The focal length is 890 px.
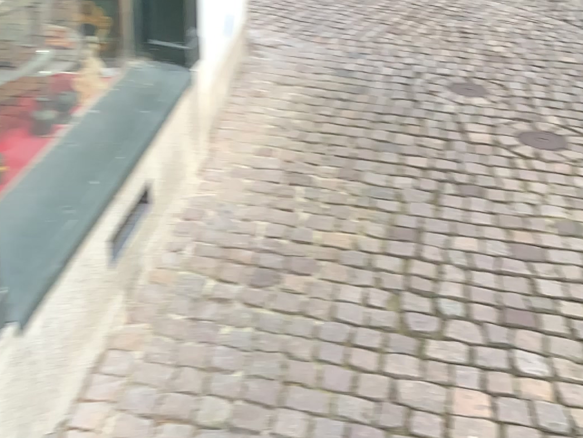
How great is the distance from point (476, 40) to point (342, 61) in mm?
964

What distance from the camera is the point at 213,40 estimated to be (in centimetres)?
407

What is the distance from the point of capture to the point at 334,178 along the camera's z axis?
3.31m

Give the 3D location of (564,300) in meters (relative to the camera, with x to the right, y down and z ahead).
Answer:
(0.80, 0.24, 2.70)

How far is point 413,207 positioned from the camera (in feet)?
10.3

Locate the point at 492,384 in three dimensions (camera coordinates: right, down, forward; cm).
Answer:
(51, 42, 231)

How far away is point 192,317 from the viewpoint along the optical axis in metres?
2.45

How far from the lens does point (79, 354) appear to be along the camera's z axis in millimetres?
2113

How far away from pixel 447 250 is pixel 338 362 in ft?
2.43

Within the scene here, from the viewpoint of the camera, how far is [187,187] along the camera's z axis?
3.12 metres

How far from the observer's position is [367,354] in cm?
237

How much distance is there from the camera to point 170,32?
300cm

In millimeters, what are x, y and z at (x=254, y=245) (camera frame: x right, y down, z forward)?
(-117, 84, 2828)

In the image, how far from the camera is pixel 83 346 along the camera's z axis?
7.01 feet
